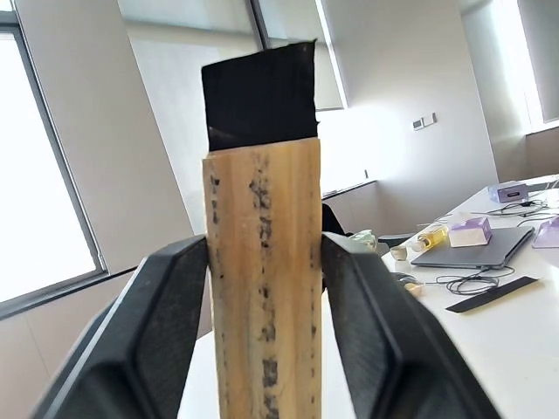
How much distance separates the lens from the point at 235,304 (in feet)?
0.296

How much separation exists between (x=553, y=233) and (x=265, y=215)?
973 mm

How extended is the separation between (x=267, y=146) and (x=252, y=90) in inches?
0.85

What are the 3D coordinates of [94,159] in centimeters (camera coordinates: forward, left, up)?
(116.4, 78.1, 28.8)

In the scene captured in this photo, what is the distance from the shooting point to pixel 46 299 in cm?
100.7

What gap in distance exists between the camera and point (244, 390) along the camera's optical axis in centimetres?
9.2

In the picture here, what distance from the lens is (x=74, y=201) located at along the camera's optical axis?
1.156 m

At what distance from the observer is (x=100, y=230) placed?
1.148 metres

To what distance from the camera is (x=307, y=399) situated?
0.302ft

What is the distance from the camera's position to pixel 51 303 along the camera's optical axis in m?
1.007

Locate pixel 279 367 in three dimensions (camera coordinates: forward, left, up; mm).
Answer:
(89, -2, -48)

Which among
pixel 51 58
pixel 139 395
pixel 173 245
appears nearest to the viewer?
pixel 139 395

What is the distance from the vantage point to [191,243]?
0.084 meters

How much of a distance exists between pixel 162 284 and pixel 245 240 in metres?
0.030

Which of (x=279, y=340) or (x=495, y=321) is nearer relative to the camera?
(x=279, y=340)

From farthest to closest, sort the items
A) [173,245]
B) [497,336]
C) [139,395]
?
1. [497,336]
2. [173,245]
3. [139,395]

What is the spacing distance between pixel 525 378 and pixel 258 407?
18.85 inches

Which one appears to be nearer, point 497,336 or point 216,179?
point 216,179

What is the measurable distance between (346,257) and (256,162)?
40 mm

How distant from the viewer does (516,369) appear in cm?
38.5

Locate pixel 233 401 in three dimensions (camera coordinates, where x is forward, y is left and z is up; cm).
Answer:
(9.4, 1.4, -6.2)

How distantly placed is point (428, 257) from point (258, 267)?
2.949 feet

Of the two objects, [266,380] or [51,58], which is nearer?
[266,380]
